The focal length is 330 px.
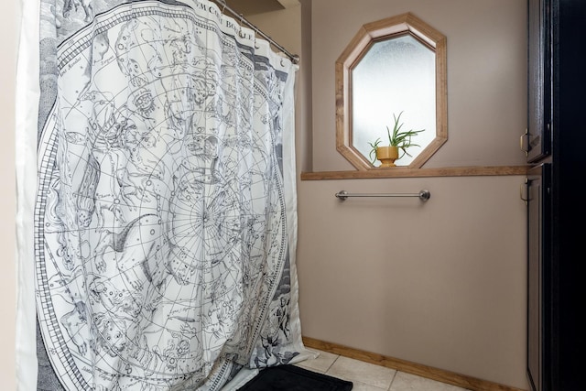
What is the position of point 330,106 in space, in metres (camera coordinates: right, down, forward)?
(0.24, -0.57, 2.14)

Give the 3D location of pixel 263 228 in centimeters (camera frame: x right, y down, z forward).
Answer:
(-16, 17, 175)

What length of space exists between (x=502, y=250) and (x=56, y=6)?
1.90 metres

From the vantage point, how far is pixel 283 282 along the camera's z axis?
1896 mm

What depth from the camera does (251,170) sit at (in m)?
1.66

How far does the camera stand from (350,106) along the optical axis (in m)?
2.14

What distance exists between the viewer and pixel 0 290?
0.73 metres

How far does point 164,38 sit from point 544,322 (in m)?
1.62

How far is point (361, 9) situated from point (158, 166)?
1632 millimetres

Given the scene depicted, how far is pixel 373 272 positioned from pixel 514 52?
1342 mm

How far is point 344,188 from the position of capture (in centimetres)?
193

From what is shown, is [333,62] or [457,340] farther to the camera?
[333,62]

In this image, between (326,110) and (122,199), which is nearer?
(122,199)

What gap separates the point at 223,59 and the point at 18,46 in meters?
0.82

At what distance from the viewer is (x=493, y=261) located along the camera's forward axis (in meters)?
1.56

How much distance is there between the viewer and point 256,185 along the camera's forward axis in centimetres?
170

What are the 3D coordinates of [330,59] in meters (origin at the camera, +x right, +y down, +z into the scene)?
(0.24, -0.87, 2.13)

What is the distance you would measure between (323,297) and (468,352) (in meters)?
0.78

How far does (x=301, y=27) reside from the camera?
2.08 m

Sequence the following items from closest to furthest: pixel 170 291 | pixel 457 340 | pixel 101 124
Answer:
1. pixel 101 124
2. pixel 170 291
3. pixel 457 340

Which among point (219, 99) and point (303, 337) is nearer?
point (219, 99)

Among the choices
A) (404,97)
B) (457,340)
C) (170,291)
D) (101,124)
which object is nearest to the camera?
(101,124)

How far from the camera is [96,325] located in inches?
40.3
